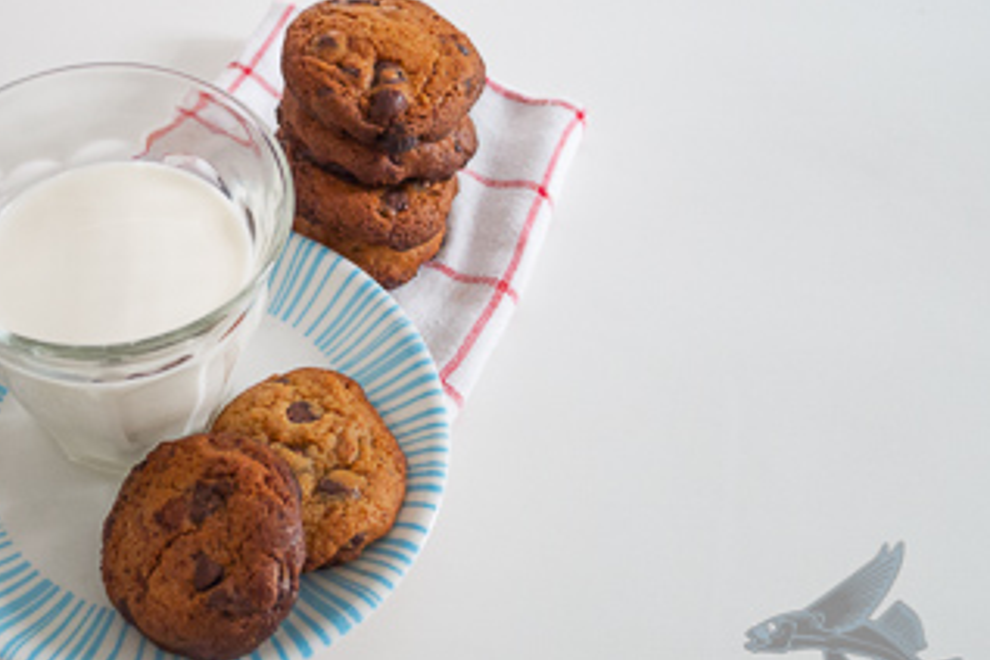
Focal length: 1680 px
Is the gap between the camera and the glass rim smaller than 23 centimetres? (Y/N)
N.
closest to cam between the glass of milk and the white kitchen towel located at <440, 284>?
The glass of milk.
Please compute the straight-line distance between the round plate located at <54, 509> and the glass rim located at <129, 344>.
7.0 centimetres.
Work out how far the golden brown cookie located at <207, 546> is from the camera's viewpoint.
41.5 centimetres.
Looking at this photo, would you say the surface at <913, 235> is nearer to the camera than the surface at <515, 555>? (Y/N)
N.
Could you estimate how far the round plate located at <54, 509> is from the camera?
45.4 centimetres.
